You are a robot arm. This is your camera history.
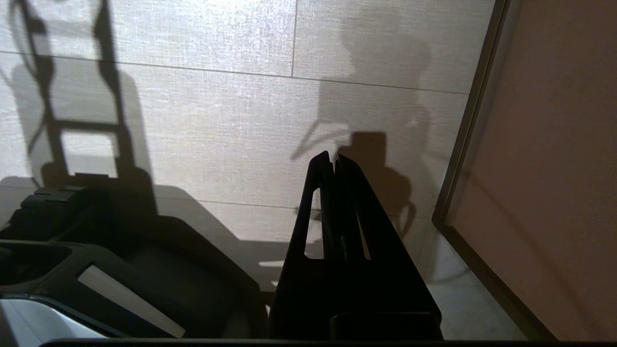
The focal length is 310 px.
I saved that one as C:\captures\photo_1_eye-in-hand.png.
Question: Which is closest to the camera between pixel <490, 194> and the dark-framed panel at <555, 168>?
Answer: the dark-framed panel at <555, 168>

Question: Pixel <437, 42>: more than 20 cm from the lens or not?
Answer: yes

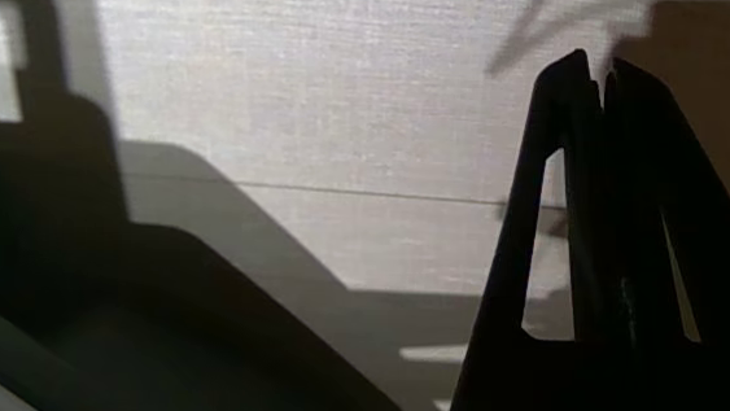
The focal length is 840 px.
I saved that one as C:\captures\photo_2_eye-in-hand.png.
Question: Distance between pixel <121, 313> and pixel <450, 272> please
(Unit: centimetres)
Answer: Roughly 18.5 cm in a straight line.

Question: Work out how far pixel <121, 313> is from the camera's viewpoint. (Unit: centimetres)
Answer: 50.9 cm.

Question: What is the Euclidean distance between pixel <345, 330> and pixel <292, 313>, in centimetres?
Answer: I get 3.4 cm.

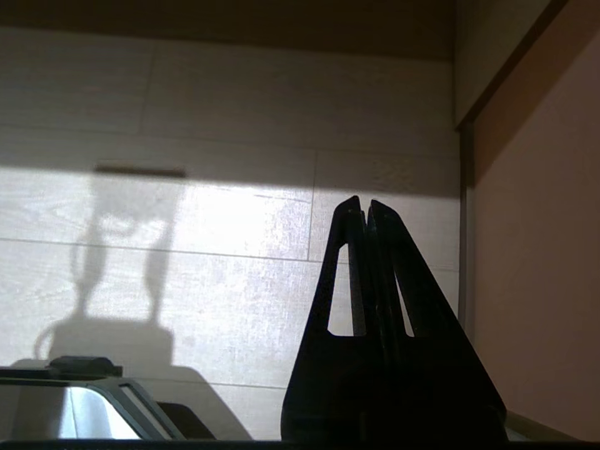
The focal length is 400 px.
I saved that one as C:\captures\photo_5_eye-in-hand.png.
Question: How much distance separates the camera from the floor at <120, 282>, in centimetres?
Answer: Around 66.0 cm.

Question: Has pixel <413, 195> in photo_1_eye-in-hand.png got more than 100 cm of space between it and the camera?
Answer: no

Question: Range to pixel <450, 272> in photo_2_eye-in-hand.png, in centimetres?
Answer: Depth: 51.6 cm.

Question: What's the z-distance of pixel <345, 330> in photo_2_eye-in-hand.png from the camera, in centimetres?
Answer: Around 54.6 cm.

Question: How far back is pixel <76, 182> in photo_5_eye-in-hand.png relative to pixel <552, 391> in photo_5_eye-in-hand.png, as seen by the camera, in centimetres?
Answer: The gap is 32.4 cm.

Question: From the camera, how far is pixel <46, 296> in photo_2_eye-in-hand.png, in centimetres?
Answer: 50.8 cm, roughly.

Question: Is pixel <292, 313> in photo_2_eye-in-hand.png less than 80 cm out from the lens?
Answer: yes

